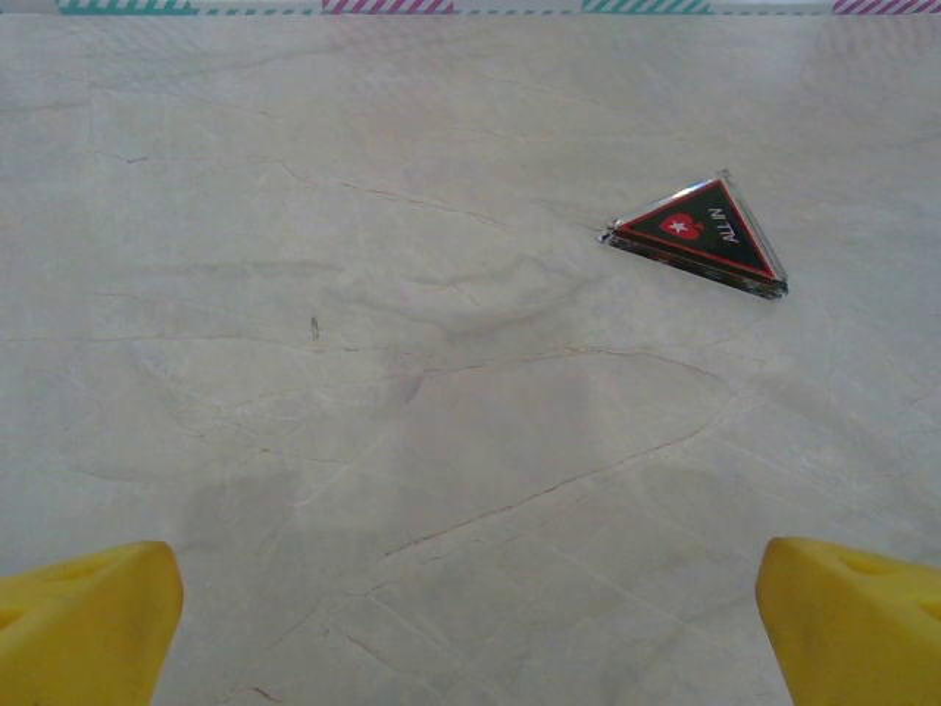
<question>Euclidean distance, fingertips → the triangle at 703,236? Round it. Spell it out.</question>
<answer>eighteen centimetres</answer>
